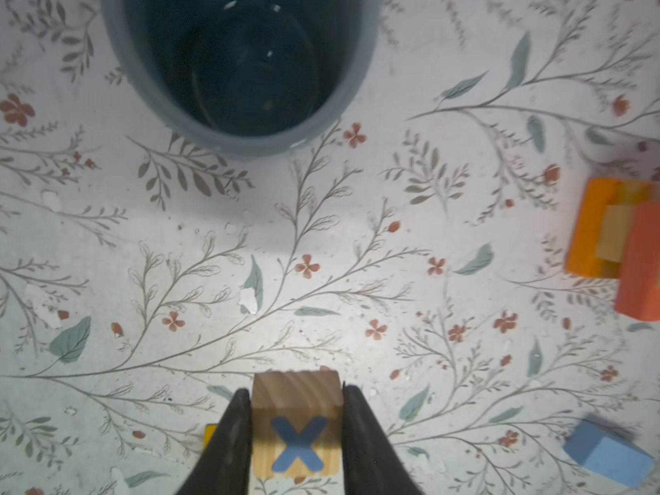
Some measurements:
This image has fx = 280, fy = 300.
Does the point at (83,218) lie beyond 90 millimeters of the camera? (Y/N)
Y
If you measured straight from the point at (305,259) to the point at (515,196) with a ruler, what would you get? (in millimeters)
138 millimeters
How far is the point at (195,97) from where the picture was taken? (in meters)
0.128 meters
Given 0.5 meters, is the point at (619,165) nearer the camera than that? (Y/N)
Y
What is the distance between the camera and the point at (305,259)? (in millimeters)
170 millimeters
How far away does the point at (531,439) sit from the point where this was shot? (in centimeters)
24.1 centimeters
